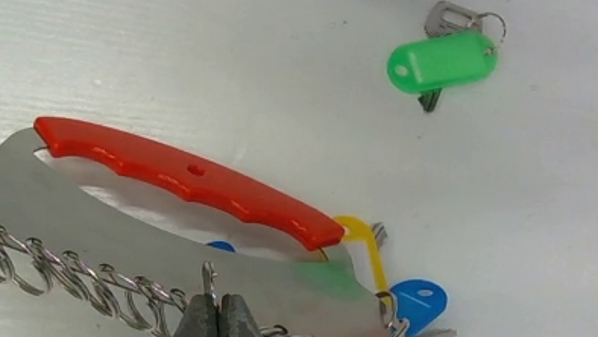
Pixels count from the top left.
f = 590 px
> Seen through the front of a slide of this image, which side holds the green-tagged key seen at [425, 66], right or left?
right
> In top-left-origin pixel coordinates, is the y of the green-tagged key seen at [425, 66] minus the y of the blue tag seen at [421, 298] negative or positive?
negative
> If pixels are streamed from the bottom row upward, does the green-tagged key seen at [425, 66] arrive before the blue tag seen at [421, 298]?
no
